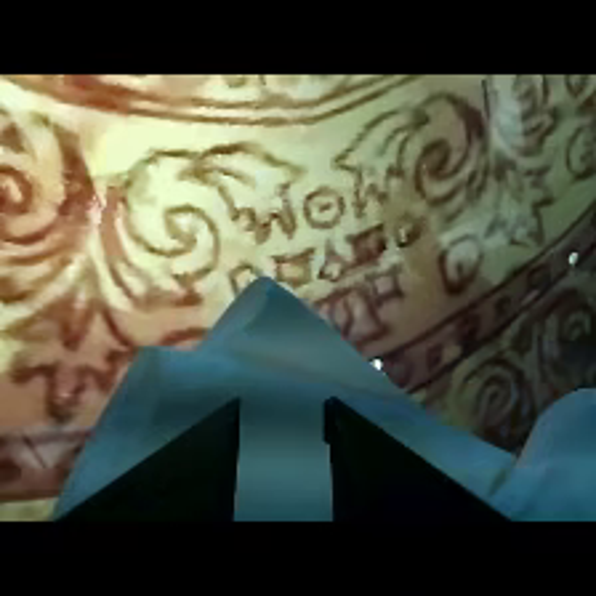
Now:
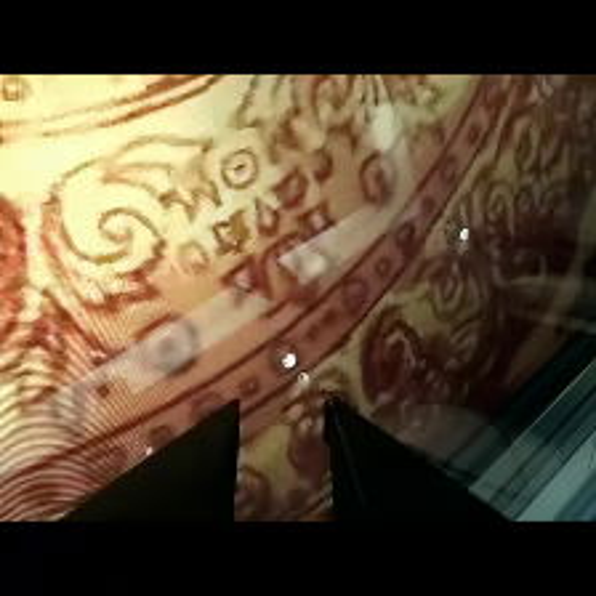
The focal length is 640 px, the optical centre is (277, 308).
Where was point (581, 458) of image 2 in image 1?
out of view
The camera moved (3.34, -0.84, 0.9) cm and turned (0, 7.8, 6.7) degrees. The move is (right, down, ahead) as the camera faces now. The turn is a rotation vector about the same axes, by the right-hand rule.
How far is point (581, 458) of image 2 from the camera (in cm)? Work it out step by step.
In image 1: out of view, so can't triangulate
Depth ≈ 51.7 cm
